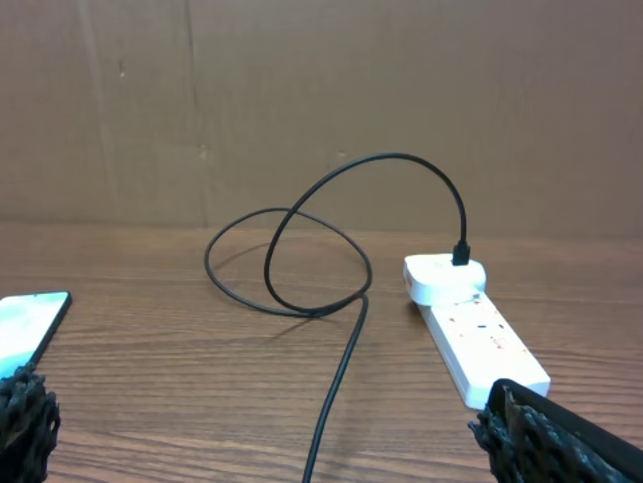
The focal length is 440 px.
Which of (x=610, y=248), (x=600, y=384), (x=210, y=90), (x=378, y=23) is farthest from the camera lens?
(x=610, y=248)

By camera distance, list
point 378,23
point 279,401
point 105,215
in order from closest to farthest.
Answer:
point 279,401 < point 378,23 < point 105,215

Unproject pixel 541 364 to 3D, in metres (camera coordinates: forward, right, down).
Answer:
(0.385, 0.184, 0.103)

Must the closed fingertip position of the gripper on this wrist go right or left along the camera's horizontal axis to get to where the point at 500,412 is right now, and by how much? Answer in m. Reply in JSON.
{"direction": "right", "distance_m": 0.047}

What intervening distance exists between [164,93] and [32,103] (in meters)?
0.20

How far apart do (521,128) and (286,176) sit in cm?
30.6

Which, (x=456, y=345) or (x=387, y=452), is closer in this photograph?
(x=387, y=452)

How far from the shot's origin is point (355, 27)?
52.2 cm

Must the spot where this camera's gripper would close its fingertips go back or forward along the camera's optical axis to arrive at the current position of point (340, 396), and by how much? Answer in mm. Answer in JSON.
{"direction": "forward", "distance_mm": 250}

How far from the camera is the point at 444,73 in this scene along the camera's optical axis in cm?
54.3

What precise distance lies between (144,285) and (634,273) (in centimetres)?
56.4

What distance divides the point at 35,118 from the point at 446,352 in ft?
2.01

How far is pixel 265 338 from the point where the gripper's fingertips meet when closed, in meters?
0.32

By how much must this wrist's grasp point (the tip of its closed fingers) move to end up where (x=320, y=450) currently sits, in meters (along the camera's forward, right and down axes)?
(0.205, 0.009, 0.108)

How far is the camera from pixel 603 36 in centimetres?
52.5

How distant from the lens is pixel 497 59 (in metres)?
0.54

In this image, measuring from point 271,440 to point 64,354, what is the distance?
212 millimetres

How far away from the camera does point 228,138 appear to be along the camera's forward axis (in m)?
0.58

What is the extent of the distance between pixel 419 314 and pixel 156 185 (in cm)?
40.9

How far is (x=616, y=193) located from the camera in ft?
1.98

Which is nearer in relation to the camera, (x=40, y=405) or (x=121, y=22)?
(x=40, y=405)

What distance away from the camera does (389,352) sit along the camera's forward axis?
0.39m

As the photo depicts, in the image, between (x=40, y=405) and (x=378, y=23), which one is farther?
(x=378, y=23)

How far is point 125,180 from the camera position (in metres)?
0.61

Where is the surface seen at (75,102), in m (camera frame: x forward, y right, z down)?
(0.565, -0.340, -0.192)

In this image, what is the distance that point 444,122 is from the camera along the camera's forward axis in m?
0.57

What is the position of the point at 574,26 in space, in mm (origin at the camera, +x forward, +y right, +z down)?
(520, 285, -244)
